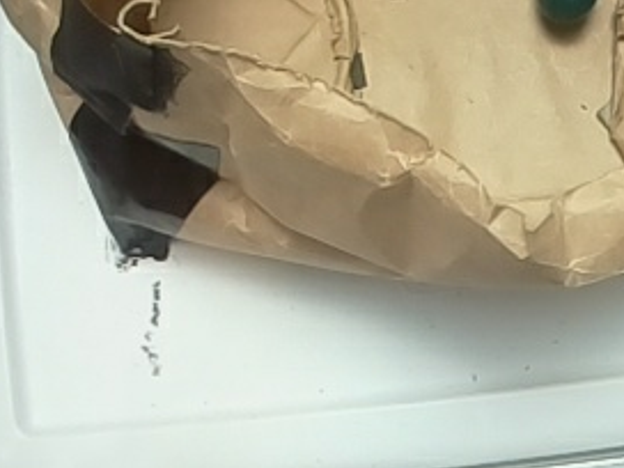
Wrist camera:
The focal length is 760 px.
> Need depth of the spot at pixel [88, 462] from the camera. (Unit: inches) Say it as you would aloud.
Twelve inches.
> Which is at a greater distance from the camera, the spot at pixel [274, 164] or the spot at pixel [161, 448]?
The spot at pixel [161, 448].
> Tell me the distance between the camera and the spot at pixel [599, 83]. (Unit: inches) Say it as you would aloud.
Eleven inches.
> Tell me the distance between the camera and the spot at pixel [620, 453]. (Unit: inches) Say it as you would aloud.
Eleven inches.
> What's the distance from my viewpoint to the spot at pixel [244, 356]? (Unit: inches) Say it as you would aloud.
Twelve inches.
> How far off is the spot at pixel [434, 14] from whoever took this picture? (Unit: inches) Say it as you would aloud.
Twelve inches.
